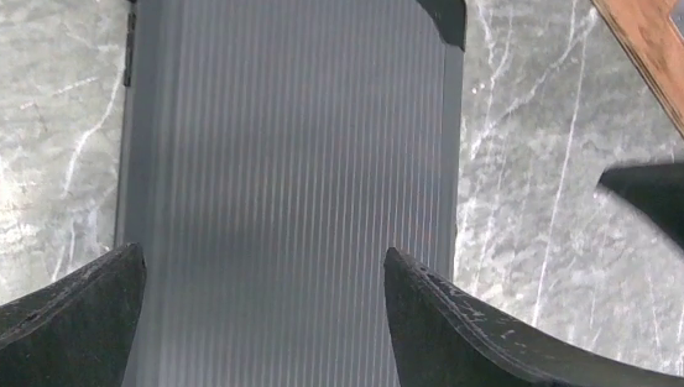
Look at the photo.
- est. distance pixel (525, 267) to pixel (141, 62) (centimeters): 39.7
- nearest pick (pixel (141, 62), pixel (366, 165)): pixel (141, 62)
- pixel (525, 267) vs pixel (77, 114) nearer: pixel (77, 114)
